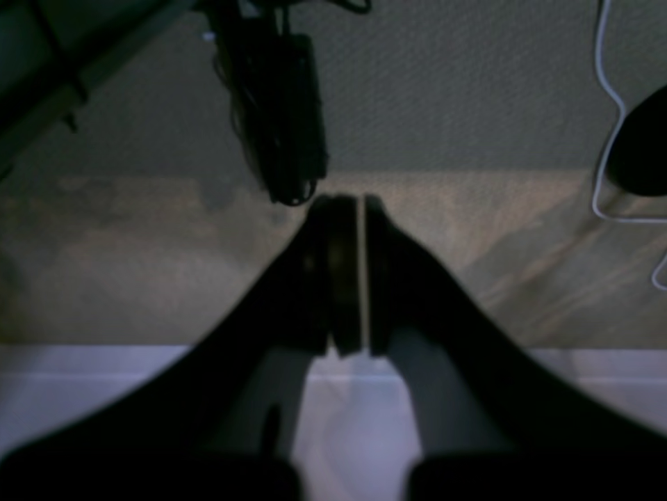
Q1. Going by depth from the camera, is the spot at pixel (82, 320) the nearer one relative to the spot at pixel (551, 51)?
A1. no

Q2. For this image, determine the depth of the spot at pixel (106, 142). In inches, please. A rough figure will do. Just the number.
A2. 25

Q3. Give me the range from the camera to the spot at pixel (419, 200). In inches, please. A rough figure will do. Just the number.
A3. 27

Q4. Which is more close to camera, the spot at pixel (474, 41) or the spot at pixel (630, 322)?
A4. spot at pixel (474, 41)

